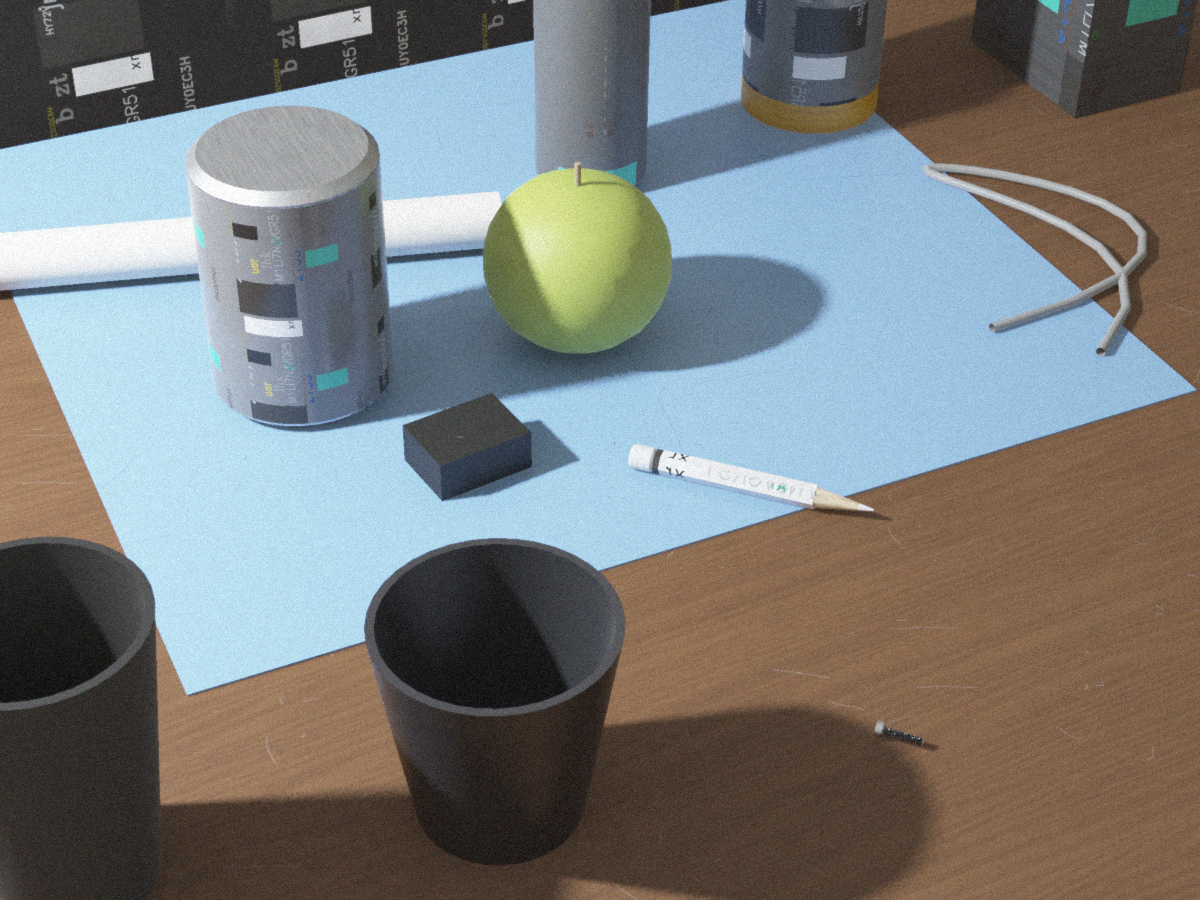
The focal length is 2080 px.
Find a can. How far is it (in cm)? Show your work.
Location: (292, 264)
Edges: (278, 106), (305, 427)
Apparent size = √((305 - 278)² + (427 - 106)²) = 322 px
True size ≈ 12.7 cm
Depth = focal length × true size / apparent size = 2080 × 12.7 / 322 = 82.0 cm
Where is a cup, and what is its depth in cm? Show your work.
Location: (496, 656)
Edges: (468, 540), (559, 845)
Apparent size = √((559 - 468)² + (845 - 540)²) = 318 px
True size ≈ 10.1 cm
Depth = focal length × true size / apparent size = 2080 × 10.1 / 318 = 66.1 cm
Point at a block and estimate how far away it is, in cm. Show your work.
Location: (467, 446)
Edges: (411, 467), (523, 425)
Apparent size = √((523 - 411)² + (467 - 425)²) = 120 px
True size ≈ 4.7 cm
Depth = focal length × true size / apparent size = 2080 × 4.7 / 120 = 81.5 cm
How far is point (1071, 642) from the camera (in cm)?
74.5
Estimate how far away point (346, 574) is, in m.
0.769
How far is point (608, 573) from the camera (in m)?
0.772
